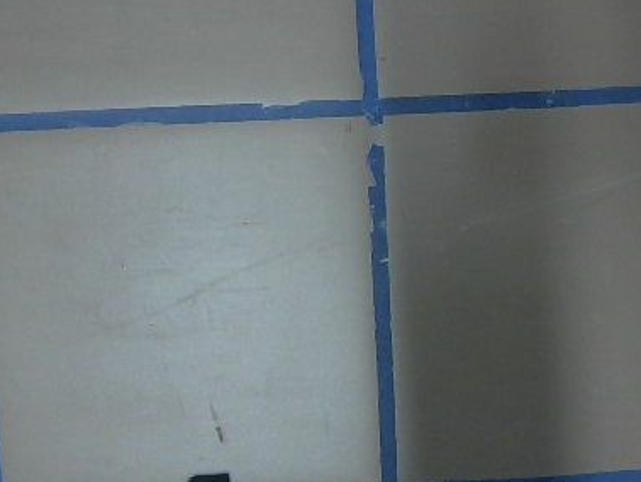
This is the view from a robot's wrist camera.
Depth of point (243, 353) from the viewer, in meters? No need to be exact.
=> 0.48 meters
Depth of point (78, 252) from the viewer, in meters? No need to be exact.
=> 0.48 meters
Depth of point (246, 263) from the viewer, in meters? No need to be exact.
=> 0.47 meters
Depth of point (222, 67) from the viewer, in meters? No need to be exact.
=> 0.45 meters
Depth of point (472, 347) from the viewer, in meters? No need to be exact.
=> 0.47 meters
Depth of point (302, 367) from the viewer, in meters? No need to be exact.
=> 0.48 meters
